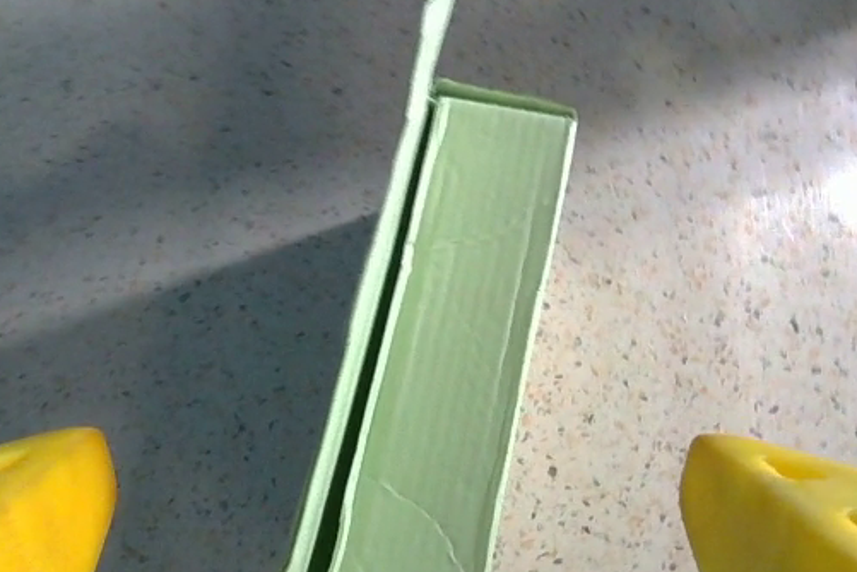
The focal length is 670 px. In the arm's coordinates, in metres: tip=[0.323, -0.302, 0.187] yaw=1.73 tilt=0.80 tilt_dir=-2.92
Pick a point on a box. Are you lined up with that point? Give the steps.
Box: pixel (455, 382)
Where the gripper would land if lowered vertically: (416, 463)
Offset right in the picture ≈ 0.010 m
Offset up in the picture ≈ 0.020 m
Picture right, in the arm's axes = (cos(yaw), sin(yaw)) = (cos(1.73), sin(1.73)) = (-0.159, 0.987)
Picture up, in the arm's axes = (-sin(yaw), cos(yaw)) = (-0.987, -0.159)
Move = offset right * picture right + offset up * picture up = 0.010 * (-0.159, 0.987) + 0.020 * (-0.987, -0.159) = (-0.021, 0.007) m
New position = tip + move = (0.323, -0.302) + (-0.021, 0.007) = (0.302, -0.295) m
Distance to move = sqrt((-0.021)^2 + 0.007^2) = 0.022 m
Lined up (within 0.02 m)? 0.022 >= 0.02, so no
